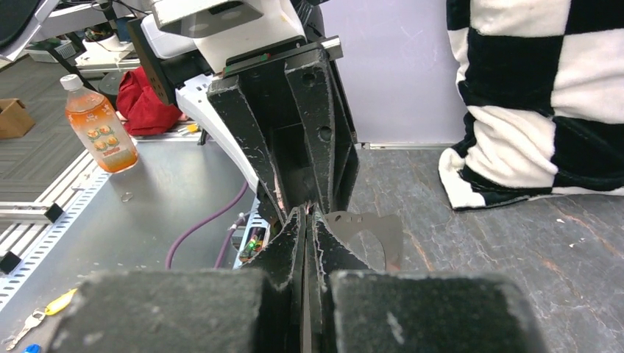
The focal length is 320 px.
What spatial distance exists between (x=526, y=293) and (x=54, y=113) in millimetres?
3283

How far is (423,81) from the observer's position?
63.5cm

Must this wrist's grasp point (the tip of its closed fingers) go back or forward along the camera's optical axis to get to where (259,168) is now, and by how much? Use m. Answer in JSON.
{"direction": "forward", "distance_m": 0.049}

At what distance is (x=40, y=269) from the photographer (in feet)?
1.698

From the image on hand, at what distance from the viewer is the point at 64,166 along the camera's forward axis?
202.2 cm

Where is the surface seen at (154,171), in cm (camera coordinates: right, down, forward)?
(-33.4, -1.3, 67.7)

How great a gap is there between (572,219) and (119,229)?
765mm

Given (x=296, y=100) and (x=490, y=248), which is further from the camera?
(x=490, y=248)

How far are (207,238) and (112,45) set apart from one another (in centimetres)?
95.8

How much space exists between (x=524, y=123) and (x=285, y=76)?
461 millimetres

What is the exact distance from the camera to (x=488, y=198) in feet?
1.752

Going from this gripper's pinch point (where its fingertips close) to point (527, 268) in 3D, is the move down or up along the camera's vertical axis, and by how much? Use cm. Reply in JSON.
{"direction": "down", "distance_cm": 11.4}

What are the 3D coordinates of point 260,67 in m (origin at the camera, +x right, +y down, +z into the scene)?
(-0.027, -0.060, 0.174)

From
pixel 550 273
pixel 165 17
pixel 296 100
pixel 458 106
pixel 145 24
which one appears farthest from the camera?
pixel 458 106

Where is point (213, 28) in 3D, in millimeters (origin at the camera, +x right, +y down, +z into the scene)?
(-49, -75, 159)

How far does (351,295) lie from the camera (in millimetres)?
32

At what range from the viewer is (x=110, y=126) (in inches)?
24.30

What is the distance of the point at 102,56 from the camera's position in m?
1.083

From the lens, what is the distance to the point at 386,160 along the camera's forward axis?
64.6 cm

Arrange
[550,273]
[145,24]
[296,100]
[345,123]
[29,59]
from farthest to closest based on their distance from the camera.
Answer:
[29,59], [550,273], [145,24], [345,123], [296,100]

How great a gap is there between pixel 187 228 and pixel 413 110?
0.509m

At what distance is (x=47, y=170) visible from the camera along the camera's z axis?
201.4cm

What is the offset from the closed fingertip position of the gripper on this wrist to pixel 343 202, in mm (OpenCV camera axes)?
(25, 1, 73)

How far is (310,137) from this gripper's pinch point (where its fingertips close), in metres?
0.053

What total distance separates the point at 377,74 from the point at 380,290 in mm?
662

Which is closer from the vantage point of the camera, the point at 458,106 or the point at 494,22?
the point at 494,22

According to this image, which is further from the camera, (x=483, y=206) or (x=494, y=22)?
(x=483, y=206)
